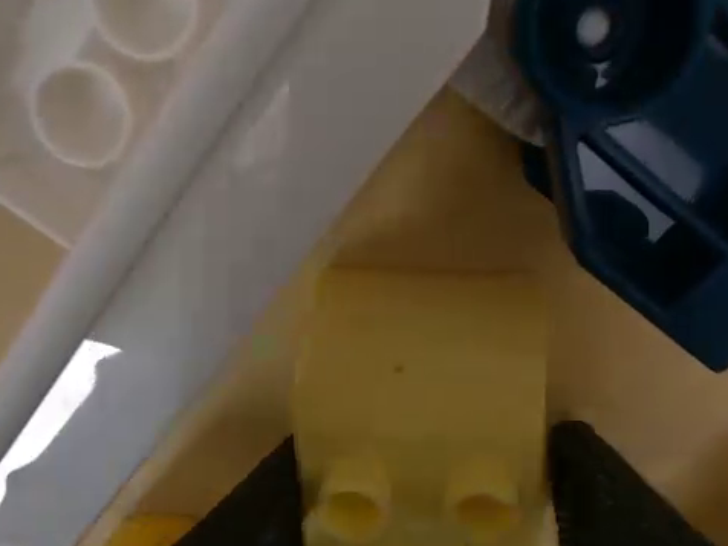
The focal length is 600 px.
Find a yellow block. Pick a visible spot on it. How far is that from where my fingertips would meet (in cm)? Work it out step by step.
Where the fingertips would meet: pixel (439, 459), depth ≈ 9.5 cm
Yellow block: pixel (419, 367), depth ≈ 7.5 cm
Ahead = object depth − fingertip depth = 7.5 − 9.5 = -2.0 cm
Right of the fingertips ≈ -0.3 cm
Down from the fingertips ≈ -1.9 cm
Total distance = √(ahead² + right² + down²) = √((-2.0)² + (-0.3)² + (-1.9)²) = 2.8 cm
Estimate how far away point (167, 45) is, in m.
0.071
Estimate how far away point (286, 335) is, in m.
0.093
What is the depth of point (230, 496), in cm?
7.0
